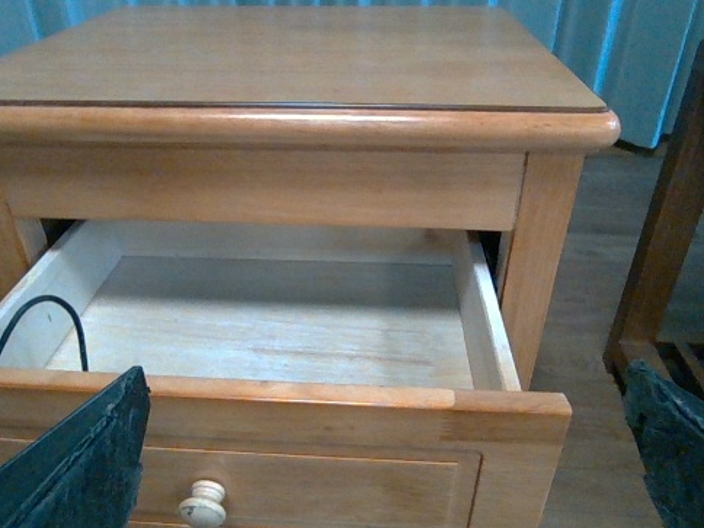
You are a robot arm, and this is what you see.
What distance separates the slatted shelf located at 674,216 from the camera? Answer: 74.1 centimetres
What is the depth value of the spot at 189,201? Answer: 41.6 centimetres
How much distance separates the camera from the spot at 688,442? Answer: 8.5 centimetres
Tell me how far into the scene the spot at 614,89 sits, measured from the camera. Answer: 149.8 centimetres
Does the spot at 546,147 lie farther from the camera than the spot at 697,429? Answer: yes
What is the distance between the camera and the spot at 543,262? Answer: 42.9 centimetres
